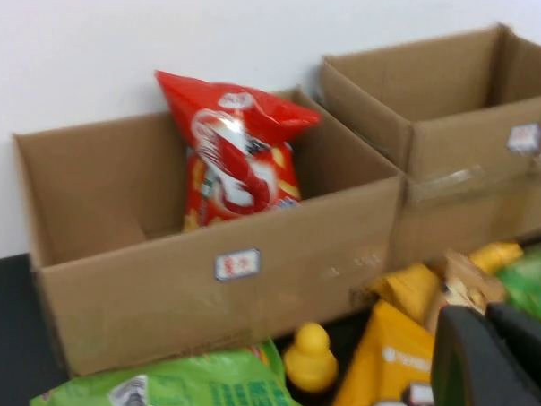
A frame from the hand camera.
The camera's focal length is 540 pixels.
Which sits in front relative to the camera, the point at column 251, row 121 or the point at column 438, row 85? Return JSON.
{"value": "point at column 251, row 121"}
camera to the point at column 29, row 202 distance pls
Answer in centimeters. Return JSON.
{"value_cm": 43.5}
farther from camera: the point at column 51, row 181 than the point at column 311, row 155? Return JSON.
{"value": false}
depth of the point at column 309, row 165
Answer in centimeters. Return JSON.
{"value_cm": 65.3}
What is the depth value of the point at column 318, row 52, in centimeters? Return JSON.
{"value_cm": 64.2}
